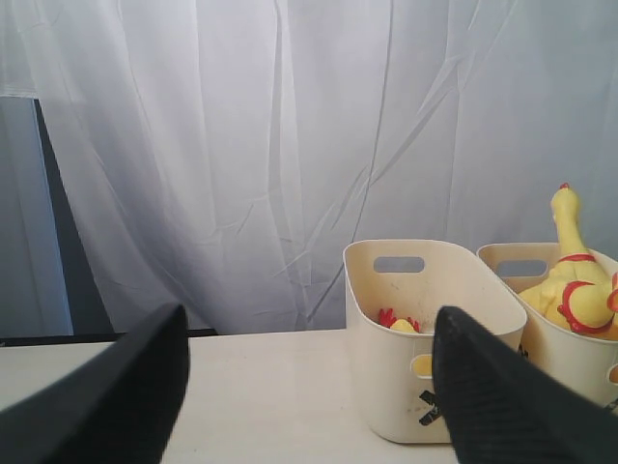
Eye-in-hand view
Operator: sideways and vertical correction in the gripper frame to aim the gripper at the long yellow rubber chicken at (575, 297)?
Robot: 25.7 centimeters right, 16.9 centimeters down.
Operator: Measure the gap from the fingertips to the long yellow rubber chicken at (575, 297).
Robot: Roughly 43.2 centimeters.
